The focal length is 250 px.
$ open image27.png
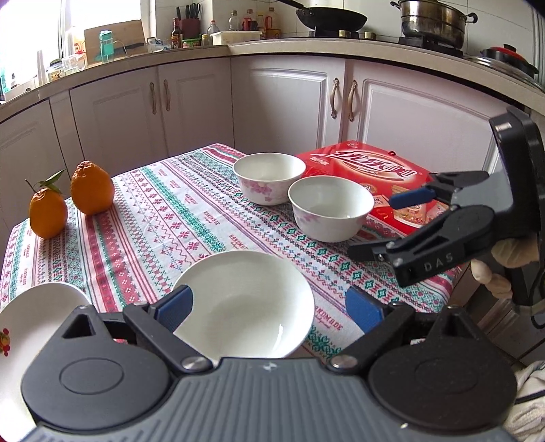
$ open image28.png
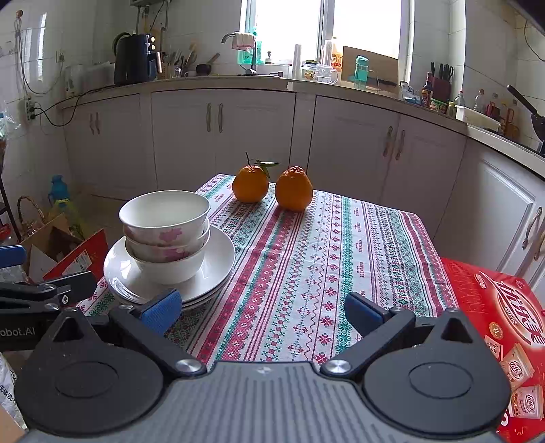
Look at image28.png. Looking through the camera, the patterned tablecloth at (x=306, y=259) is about 40.5 centimeters away.
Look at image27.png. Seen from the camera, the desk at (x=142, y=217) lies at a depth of 35.5 centimeters.
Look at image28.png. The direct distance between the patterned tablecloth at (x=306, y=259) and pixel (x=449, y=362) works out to 36.0 centimeters.
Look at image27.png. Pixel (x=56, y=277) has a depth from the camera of 24.8 centimeters.
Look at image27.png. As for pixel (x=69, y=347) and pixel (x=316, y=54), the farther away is pixel (x=316, y=54).
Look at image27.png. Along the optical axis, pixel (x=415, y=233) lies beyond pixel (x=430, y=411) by 12.4 centimeters.
